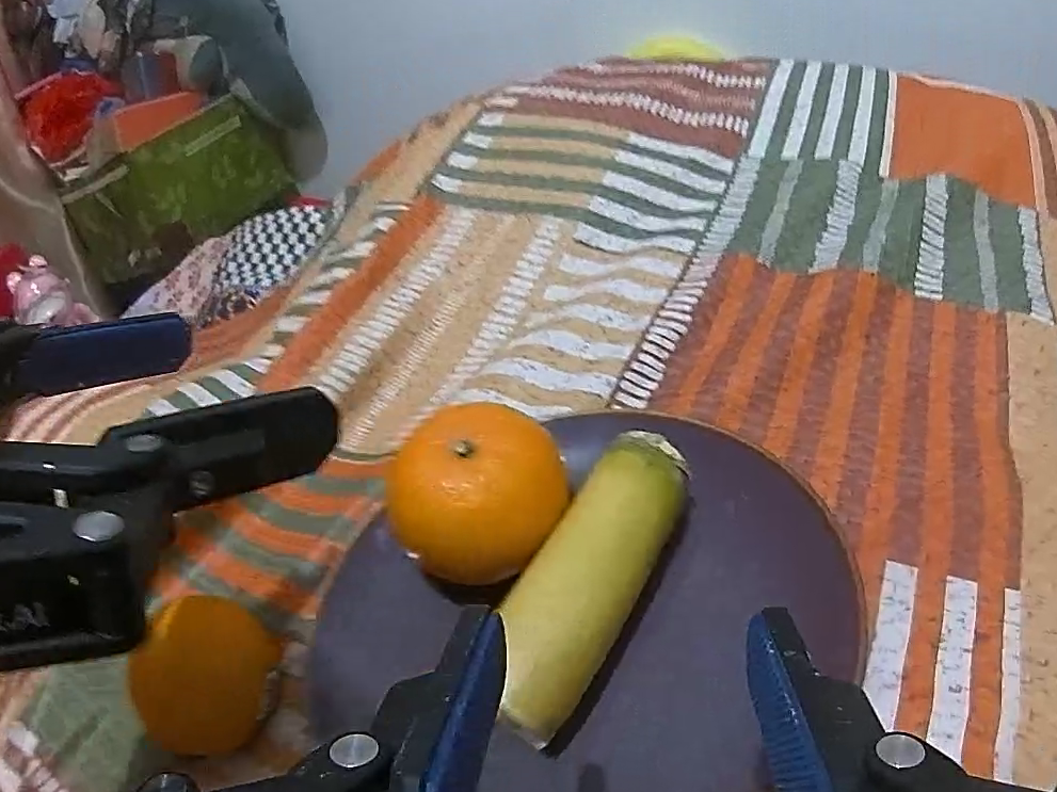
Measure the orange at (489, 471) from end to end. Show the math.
Actual span ≈ 6.4 cm
Endpoints: (418, 562), (530, 420)
Span in pixels = √((530 - 418)² + (562 - 420)²) = 181 px
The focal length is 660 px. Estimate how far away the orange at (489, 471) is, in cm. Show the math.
Depth = focal length · actual span / span in pixels = 660 · 6.4 / 181 = 23.3 cm
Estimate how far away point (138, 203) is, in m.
1.031
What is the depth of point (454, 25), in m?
1.091
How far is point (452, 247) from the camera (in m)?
0.394
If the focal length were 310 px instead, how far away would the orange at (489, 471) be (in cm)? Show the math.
Depth = focal length · actual span / span in pixels = 310 · 6.4 / 181 = 11.0 cm
